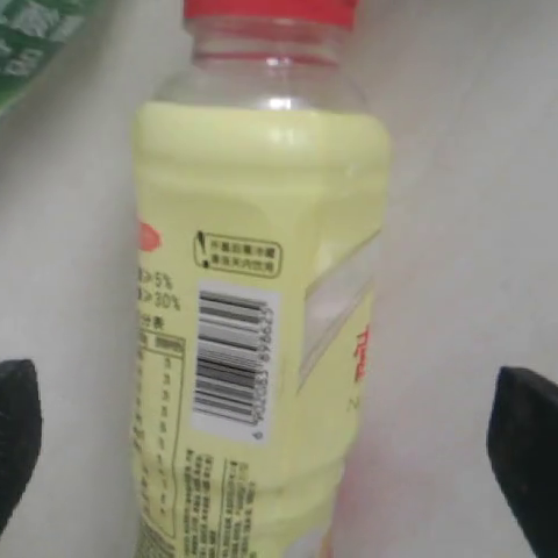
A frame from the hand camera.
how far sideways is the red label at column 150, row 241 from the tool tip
Roughly 2.7 centimetres left.

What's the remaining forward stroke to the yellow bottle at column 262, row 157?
It's 1.2 centimetres.

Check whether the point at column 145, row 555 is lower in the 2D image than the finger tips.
Yes.

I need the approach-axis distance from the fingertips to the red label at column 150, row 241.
1.9 centimetres more.

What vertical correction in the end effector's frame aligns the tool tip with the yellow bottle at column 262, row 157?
It's 5.0 centimetres up.

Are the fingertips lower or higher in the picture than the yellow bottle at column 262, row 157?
In the picture, the fingertips appear lower than the yellow bottle at column 262, row 157.

